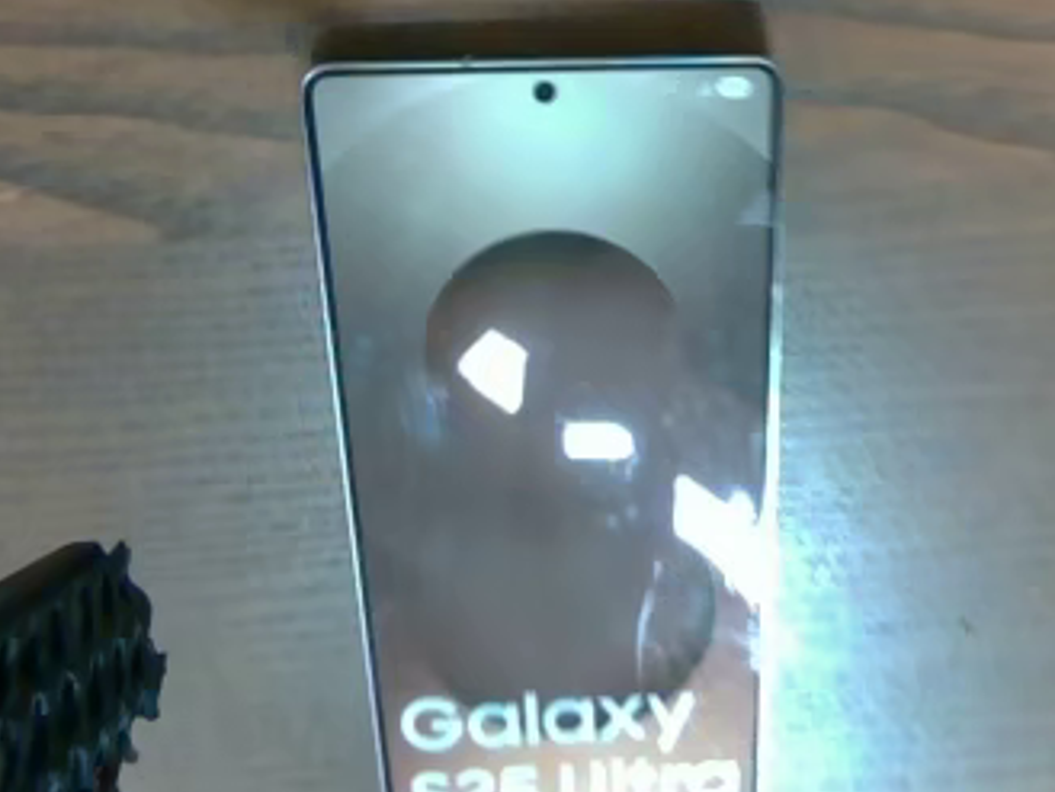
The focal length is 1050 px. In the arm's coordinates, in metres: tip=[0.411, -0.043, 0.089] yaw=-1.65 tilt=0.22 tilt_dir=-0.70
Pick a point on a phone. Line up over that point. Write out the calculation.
Phone: pixel (546, 190)
Where the gripper would land: (596, 296)
Error right in the picture ≈ -0.008 m
Error up in the picture ≈ 0.018 m
Picture right, in the arm's axes = (cos(yaw), sin(yaw)) = (cos(-1.65), sin(-1.65)) = (-0.079, -0.997)
Picture up, in the arm's axes = (-sin(yaw), cos(yaw)) = (0.997, -0.079)
Move = error right × picture right + error up × picture up = -0.008 × (-0.079, -0.997) + 0.018 × (0.997, -0.079) = (0.019, 0.007) m
New position = tip + move = (0.411, -0.043) + (0.019, 0.007) = (0.430, -0.036) m
Distance to move = √(0.019² + 0.007²) = 0.02025 m
Lined up already (within 0.02 m)? 0.02025 ≥ 0.02, so no
